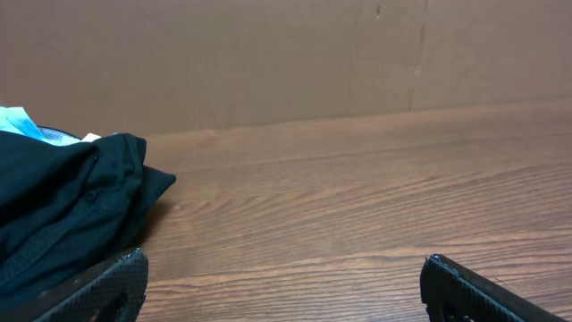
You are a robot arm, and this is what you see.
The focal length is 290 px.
- required lateral move for the black cloth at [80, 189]: left
- the fabric at [16, 123] offset left or right of the jaws: left by 0.300 metres
- jaw tips to the black cloth forward along the approach axis: 0.153 metres
- jaw tips to the fabric at [16, 123] forward along the approach axis: 0.233 metres
